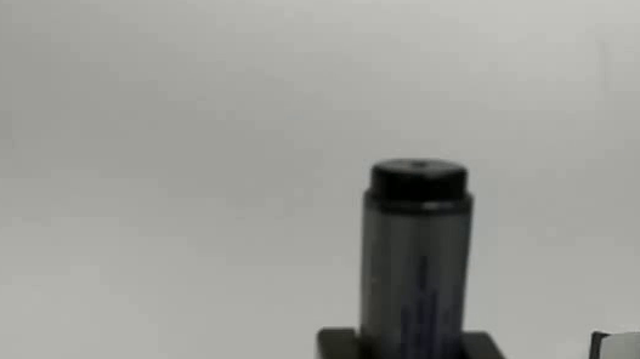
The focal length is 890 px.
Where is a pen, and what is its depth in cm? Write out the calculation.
Position in the image: (419, 267)
Edges: (362, 340), (458, 348)
Size in the image = √((458 - 362)² + (348 - 340)²) = 96 px
Real size ≈ 1.7 cm
Depth = focal length · real size / size in the image = 890 · 1.7 / 96 = 15.8 cm
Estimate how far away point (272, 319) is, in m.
0.419
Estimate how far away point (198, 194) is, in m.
0.418
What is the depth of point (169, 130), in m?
0.418
